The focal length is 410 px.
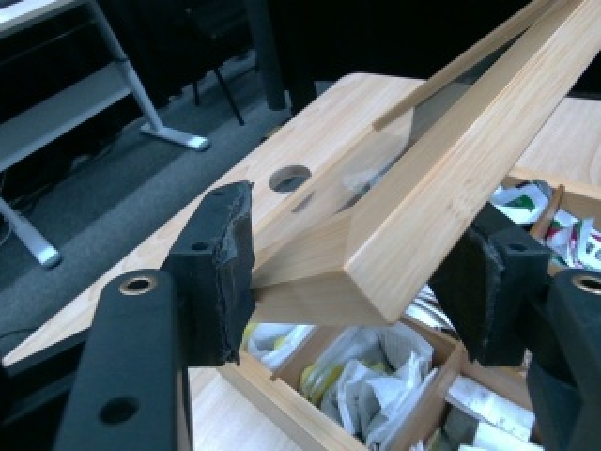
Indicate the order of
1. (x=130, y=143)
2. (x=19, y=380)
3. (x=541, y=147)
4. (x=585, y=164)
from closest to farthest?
1. (x=19, y=380)
2. (x=585, y=164)
3. (x=541, y=147)
4. (x=130, y=143)

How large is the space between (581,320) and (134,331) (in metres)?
0.069

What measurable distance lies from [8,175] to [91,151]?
1.261 feet

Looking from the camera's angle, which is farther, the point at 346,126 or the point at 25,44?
the point at 25,44

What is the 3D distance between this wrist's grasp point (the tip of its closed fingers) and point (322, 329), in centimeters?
13.7

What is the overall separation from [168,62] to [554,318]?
245.5 centimetres

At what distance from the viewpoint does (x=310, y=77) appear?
4.838ft

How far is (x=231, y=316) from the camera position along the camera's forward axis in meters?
0.088

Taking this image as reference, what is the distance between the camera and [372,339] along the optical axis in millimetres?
246

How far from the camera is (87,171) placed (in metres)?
1.996

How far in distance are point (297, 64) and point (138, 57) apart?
3.548 feet

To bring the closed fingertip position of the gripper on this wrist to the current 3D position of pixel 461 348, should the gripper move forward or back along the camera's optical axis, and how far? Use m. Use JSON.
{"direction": "forward", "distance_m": 0.090}

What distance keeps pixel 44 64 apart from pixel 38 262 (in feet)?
2.753

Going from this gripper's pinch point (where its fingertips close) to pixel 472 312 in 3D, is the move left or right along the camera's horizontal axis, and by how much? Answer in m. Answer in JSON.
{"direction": "right", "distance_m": 0.024}

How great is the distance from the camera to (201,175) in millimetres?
1750

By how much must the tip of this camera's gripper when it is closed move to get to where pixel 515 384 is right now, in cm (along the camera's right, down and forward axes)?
(8.9, 7.3, 7.7)

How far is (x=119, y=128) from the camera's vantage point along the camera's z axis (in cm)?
220.2

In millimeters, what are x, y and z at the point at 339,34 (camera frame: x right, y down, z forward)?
(117, -577, 1228)

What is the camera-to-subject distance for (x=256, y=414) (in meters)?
0.279

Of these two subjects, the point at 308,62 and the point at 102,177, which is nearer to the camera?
the point at 308,62

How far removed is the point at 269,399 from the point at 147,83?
227.6 centimetres

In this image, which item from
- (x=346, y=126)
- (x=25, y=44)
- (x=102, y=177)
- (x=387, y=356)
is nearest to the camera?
(x=387, y=356)

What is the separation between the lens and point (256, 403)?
266 millimetres

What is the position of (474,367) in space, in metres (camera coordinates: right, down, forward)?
(0.088, 0.072, 0.202)

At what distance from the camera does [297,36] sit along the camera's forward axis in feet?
4.426

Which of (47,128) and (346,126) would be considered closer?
(346,126)

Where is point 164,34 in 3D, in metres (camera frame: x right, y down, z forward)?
(-0.712, -0.999, 2.144)
